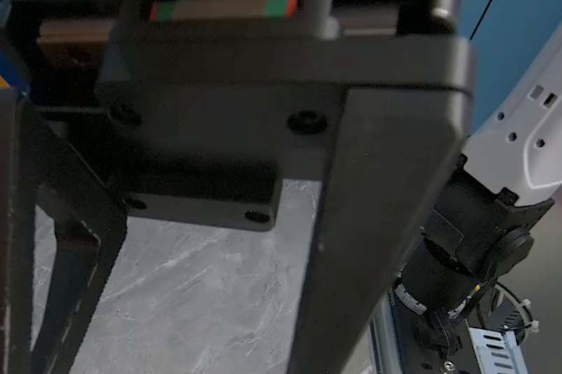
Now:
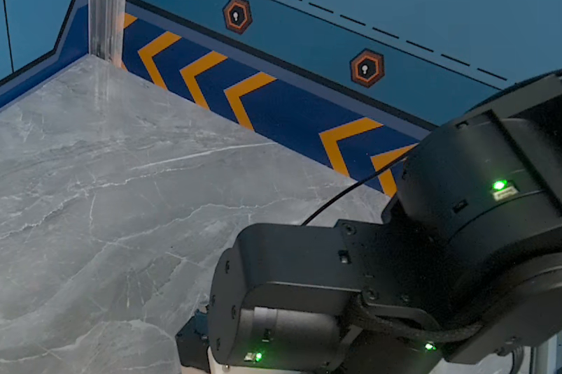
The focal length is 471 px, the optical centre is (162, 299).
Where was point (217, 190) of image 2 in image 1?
hidden
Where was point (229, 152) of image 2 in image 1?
hidden
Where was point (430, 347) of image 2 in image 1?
moved
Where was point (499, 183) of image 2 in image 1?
moved
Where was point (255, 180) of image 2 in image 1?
hidden
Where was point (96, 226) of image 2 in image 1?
out of view
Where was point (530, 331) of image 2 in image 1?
moved
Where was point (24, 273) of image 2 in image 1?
out of view
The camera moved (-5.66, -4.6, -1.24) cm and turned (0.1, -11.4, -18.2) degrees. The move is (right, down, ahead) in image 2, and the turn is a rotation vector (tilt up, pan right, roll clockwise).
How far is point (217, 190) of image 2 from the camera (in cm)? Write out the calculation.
Match in image 1: hidden, so can't triangulate
Depth by eye ≈ 60.7 cm
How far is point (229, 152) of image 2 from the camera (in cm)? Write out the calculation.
Match in image 1: hidden, so can't triangulate
Depth by eye ≈ 65.8 cm
